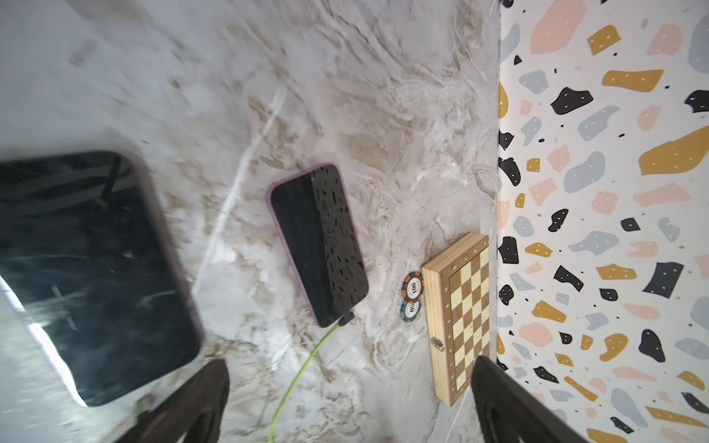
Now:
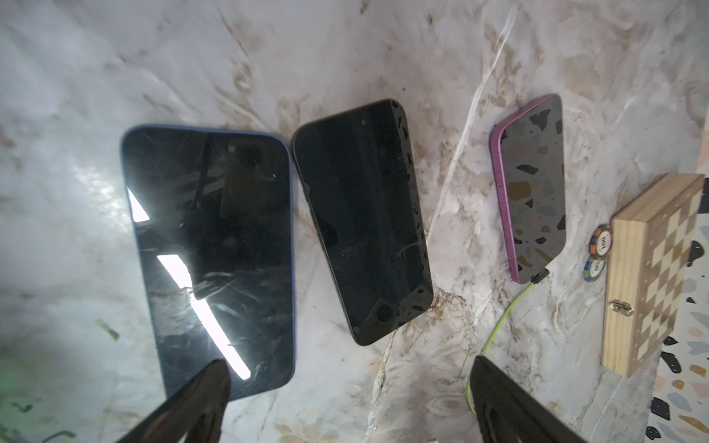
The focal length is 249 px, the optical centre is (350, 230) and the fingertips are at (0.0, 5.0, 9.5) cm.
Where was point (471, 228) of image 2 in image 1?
[256, 275]
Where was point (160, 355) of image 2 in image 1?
out of view
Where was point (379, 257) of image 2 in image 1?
[105, 308]
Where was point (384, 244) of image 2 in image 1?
[111, 295]
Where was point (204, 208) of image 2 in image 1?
out of view
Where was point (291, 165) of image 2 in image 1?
out of view
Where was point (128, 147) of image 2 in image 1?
out of view
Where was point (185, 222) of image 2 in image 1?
out of view
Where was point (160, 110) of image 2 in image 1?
out of view
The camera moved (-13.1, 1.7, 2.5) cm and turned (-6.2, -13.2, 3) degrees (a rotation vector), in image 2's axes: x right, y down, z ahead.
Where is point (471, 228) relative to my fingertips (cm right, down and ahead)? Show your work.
Same point in image 1: (256, 275)
Lens distortion: small
Without the rotation = (256, 275) rotated by (6.2, 13.2, -3) degrees = (320, 249)
Disparity in x = 320 - 471 = -151 px
Pixels from centre = 320 - 350 = -30 px
Depth = (focal length · move right - pixels from centre · move ahead) / disparity = (249 · (-13.1) - (-30) · 2.5) / (-151) = (-3261.9 - (-75)) / (-151) = -3186.9 / (-151) = 21.1 cm
Right of the camera = (x - centre x) · depth / focal length = (471 - 350) · 21.1 / 249 = 10.3 cm
Down from the camera = (y - centre y) · depth / focal length = (228 - 230) · 21.1 / 249 = -0.2 cm
Offset = (right, down, depth) - fingertips = (10.3, -0.2, 21.1) - (0.0, 5.0, 9.5) = (10.3, -5.2, 11.6) cm
Between the fingers? no
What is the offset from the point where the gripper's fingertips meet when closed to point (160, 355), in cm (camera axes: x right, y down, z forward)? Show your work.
Same point in image 1: out of view, so can't triangulate
Depth ≈ 13.0 cm
Right of the camera ≈ -9.9 cm
Down from the camera ≈ 6.1 cm
Offset = (right, down, depth) - fingertips = (-9.9, 6.1, 13.0) - (0.0, 5.0, 9.5) = (-9.9, 1.1, 3.5) cm
Between the fingers? no
